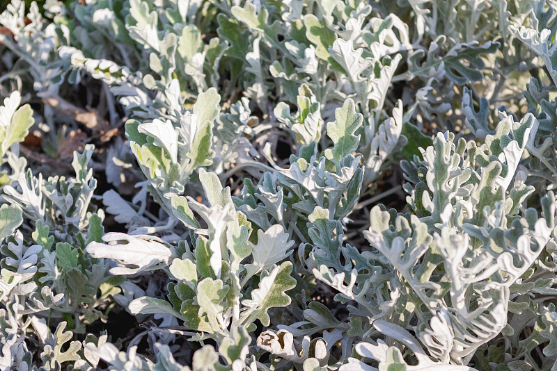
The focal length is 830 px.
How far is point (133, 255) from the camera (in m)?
0.62
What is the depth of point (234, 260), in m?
0.63
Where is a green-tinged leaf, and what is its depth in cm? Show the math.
Position in the image: (344, 132)
Endpoints: (335, 165), (351, 100)
Apparent size = √((351 − 335)² + (165 − 100)²) = 67 px
Actual size ≈ 5.5 cm
Distance from the camera = focal length × actual size ÷ apparent size = 830 × 5.5 ÷ 67 = 68.1 cm
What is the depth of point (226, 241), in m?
0.63
